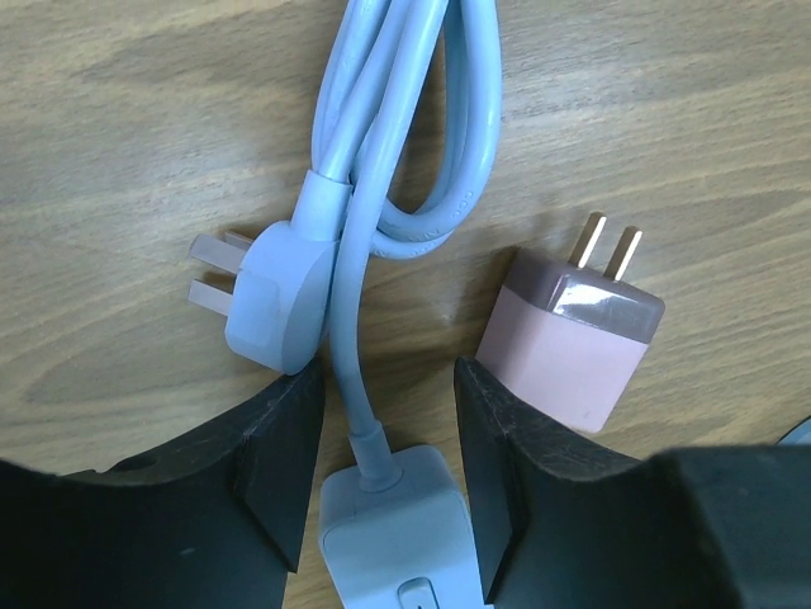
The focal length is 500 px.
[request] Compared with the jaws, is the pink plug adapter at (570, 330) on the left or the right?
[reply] right
